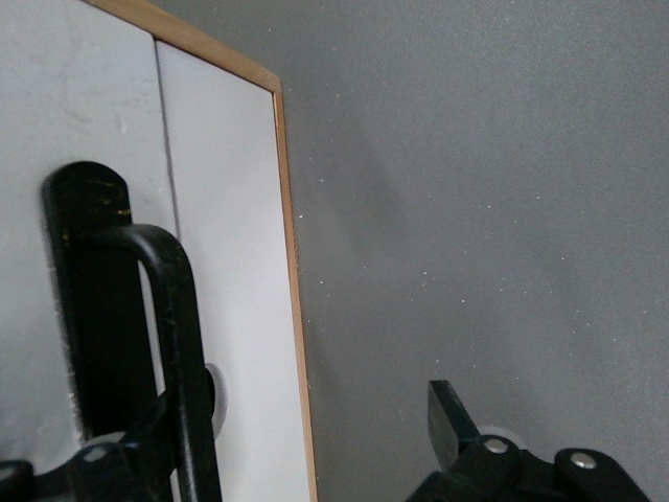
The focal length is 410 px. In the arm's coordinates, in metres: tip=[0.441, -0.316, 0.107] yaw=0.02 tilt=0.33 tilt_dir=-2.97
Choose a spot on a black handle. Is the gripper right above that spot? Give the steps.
Black handle: pixel (168, 346)
Going straight down, the gripper lands at: (379, 323)
Offset right in the picture ≈ -0.028 m
Offset up in the picture ≈ 0.040 m, after correcting for the viewing angle (in raw pixels, the point is below the landing spot)
Picture right, in the arm's axes = (cos(yaw), sin(yaw)) = (cos(0.02), sin(0.02)) = (1.000, 0.020)
Picture up, in the arm's axes = (-sin(yaw), cos(yaw)) = (-0.020, 1.000)
Move = offset right × picture right + offset up × picture up = -0.028 × (1.000, 0.020) + 0.040 × (-0.020, 1.000) = (-0.029, 0.039) m
Target = tip + move = (0.441, -0.316) + (-0.029, 0.039) = (0.412, -0.277) m
Length of the move = √((-0.029)² + 0.039²) = 0.049 m
Lined up (within 0.02 m)? 0.049 ≥ 0.02, so no
